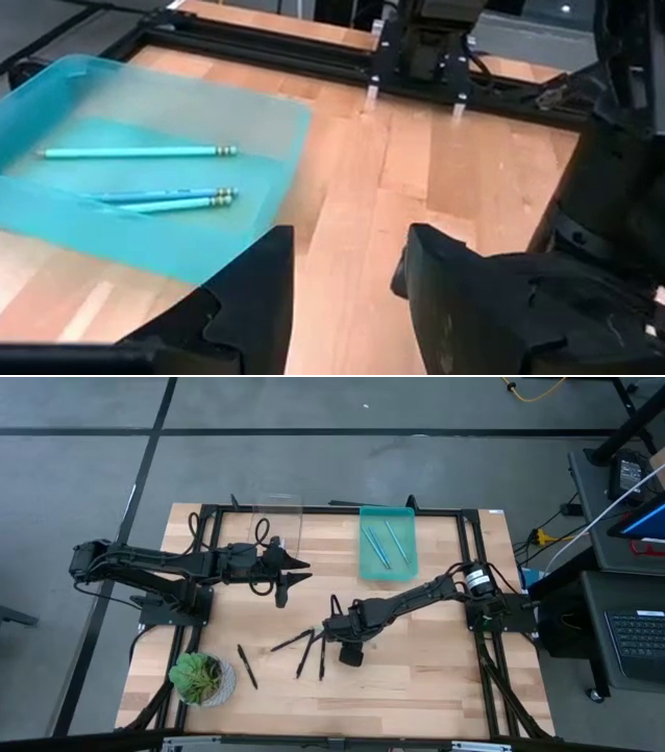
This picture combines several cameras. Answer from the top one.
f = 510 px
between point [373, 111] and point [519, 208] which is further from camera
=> Point [373, 111], I'd say.
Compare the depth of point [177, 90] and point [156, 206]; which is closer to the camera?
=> Point [156, 206] is closer.
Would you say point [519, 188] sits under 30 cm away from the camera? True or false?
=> False
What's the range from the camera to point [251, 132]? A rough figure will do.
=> I'd say 51 cm.
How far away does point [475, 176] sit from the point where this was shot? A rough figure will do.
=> That's 54 cm.
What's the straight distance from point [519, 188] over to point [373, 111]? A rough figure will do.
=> My estimate is 19 cm.
